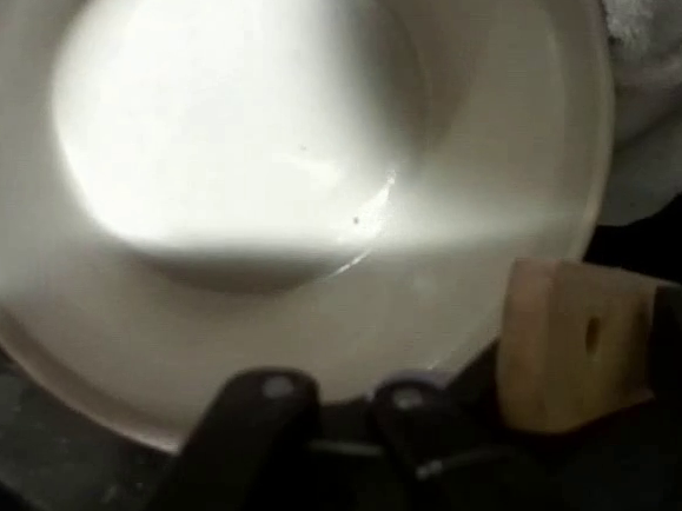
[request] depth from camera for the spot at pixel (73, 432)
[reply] 11.1 in
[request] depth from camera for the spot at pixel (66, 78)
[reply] 9.3 in
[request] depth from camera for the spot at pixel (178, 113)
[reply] 10.0 in
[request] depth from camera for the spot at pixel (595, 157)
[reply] 8.6 in
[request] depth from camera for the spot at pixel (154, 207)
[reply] 10.1 in
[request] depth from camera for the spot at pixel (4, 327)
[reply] 7.1 in
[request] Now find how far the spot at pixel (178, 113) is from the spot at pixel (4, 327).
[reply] 3.7 in
